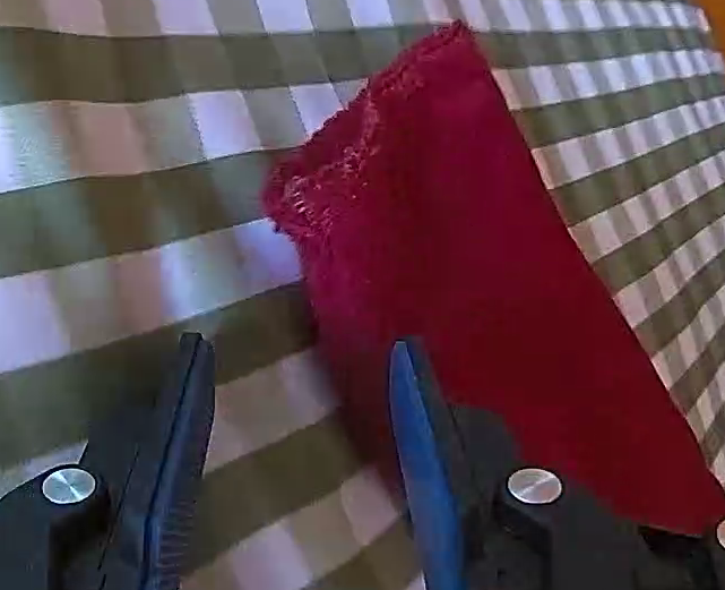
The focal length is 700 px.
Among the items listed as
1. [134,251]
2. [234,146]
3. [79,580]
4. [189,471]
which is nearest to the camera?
[79,580]

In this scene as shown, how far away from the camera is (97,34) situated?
5.24 inches

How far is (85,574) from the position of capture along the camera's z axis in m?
0.073

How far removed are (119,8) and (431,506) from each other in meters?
0.120

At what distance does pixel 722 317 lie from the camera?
31.9 centimetres

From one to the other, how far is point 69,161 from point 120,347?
0.121 feet

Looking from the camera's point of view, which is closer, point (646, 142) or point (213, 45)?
point (213, 45)

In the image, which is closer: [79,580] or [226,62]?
[79,580]

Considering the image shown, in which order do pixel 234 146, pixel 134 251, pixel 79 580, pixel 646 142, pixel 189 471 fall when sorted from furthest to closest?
pixel 646 142 > pixel 234 146 > pixel 134 251 > pixel 189 471 > pixel 79 580

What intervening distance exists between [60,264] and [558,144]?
19.2 cm

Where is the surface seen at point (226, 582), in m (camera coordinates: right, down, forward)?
(-0.026, 0.059, 0.131)

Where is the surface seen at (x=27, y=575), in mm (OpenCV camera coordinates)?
(-36, 32, 66)

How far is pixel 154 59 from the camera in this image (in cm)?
14.2

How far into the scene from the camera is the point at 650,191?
29.7cm

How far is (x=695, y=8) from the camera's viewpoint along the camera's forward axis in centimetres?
44.4

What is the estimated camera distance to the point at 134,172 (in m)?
0.134

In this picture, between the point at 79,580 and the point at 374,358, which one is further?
the point at 374,358

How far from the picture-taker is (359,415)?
0.160m

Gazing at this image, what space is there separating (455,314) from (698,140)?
0.256 metres

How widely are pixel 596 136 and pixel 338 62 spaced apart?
14.0 centimetres

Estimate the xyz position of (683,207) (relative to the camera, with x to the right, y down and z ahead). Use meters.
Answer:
(0.158, -0.038, 0.316)

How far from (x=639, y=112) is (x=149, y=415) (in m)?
0.285

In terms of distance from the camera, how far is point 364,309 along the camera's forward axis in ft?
0.523
